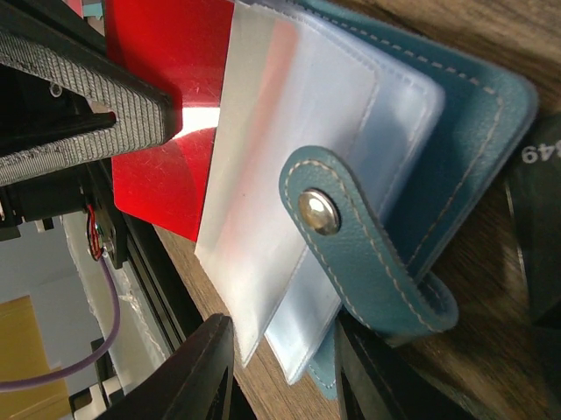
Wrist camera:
The camera sees pixel (449, 402) at a depth of 5 centimetres.
In this image, the depth of the red card seen at (158, 157) is roughly 11 centimetres.
Pixel (161, 169) has a depth from the camera of 11 centimetres.
From the camera's viewpoint, the farther of pixel (551, 256) and pixel (76, 370) is pixel (76, 370).
Of the two, pixel (392, 296) and pixel (49, 269), the farther is pixel (49, 269).
A straight line from pixel (396, 316) to the red card seen at (158, 157) would be 9 centimetres long.
The Euclidean distance from pixel (161, 169) to pixel (551, 256) measures 11 centimetres.
The scene depth at pixel (396, 316) is 6 centimetres.
